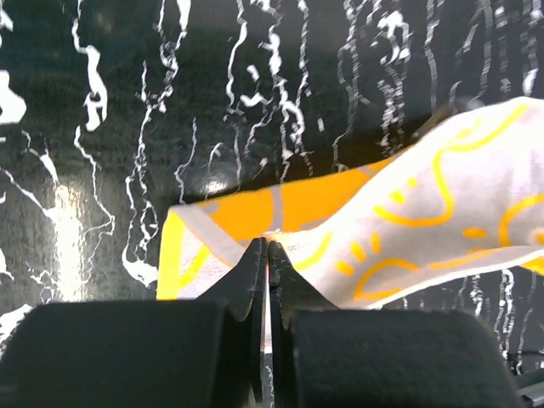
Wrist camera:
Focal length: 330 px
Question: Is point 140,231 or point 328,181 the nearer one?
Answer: point 140,231

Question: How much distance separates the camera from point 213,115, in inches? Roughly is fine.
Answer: 10

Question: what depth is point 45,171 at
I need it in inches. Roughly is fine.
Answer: 8

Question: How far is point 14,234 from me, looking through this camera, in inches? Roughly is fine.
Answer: 8

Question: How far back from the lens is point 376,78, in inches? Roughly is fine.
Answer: 11

